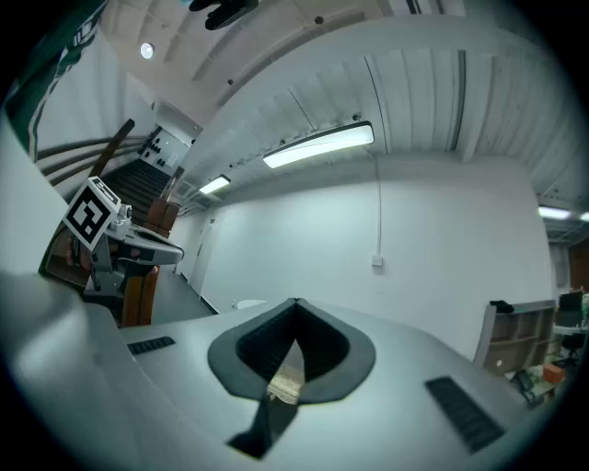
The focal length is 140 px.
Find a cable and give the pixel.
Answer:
[379,212]

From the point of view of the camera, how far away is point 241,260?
6.370ft

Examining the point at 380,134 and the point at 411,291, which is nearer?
the point at 411,291

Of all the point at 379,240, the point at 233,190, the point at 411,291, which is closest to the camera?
the point at 411,291

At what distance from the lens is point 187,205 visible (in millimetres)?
3682

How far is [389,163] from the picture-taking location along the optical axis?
1.22m

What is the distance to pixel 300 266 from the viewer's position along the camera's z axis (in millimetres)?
1402

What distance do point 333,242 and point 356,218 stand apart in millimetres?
316

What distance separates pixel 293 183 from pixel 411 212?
1490 millimetres

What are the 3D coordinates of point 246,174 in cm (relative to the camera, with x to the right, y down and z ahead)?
(-86.8, -105.2, 226.3)

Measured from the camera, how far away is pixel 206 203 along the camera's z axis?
11.636 feet

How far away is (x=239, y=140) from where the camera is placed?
1.56 meters

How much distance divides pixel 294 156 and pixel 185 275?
3.82 meters

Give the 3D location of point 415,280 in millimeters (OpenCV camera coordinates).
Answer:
(889, 342, 817)

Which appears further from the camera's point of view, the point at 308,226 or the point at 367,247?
the point at 308,226

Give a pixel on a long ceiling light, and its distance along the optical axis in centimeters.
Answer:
(317, 145), 109.6 centimeters

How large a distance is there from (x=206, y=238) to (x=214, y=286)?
129.9cm

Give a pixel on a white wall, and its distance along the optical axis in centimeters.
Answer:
[304, 248], 145.1 centimeters

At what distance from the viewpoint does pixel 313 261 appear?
4.408ft

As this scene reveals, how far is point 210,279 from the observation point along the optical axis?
2.26 m

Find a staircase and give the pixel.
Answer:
(137, 184)
